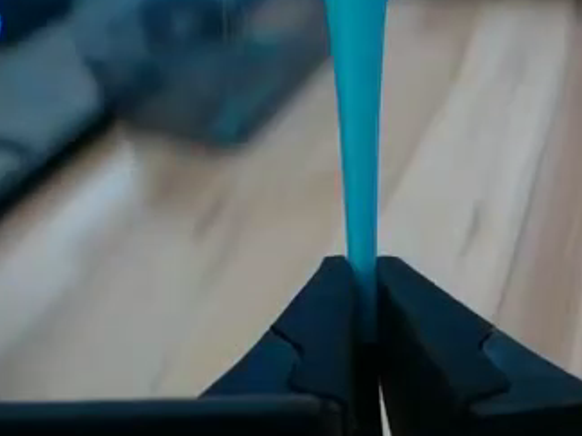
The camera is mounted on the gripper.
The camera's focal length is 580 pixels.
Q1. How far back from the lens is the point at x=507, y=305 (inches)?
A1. I'd estimate 10.6 in.

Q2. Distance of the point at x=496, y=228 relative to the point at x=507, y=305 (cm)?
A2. Just about 5.2 cm.

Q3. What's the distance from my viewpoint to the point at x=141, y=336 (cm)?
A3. Around 30.0 cm.

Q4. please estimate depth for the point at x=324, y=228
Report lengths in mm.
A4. It's 333 mm away.

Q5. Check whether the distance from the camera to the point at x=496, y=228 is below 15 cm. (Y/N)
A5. N

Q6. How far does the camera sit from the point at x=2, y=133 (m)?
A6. 2.316 m.

